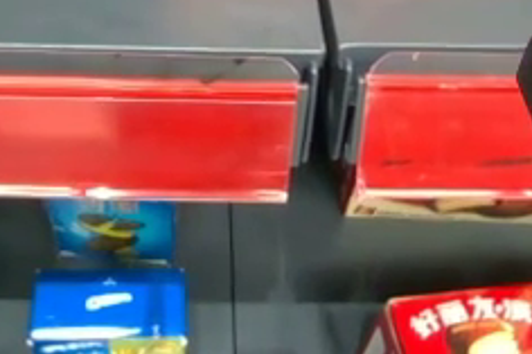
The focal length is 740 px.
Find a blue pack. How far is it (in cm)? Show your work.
Position in the image: (111, 314)
Edges: (30, 335), (185, 335)
Span in the image = 185 - 30 = 155 px
Physical span: about 9.8 cm
Depth = focal length * physical span / span in the image = 740 * 9.8 / 155 = 46.8 cm
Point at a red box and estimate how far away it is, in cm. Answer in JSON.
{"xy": [488, 352], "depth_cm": 47.5}
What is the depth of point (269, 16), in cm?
23.0
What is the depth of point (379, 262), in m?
0.62
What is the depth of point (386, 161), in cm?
23.0
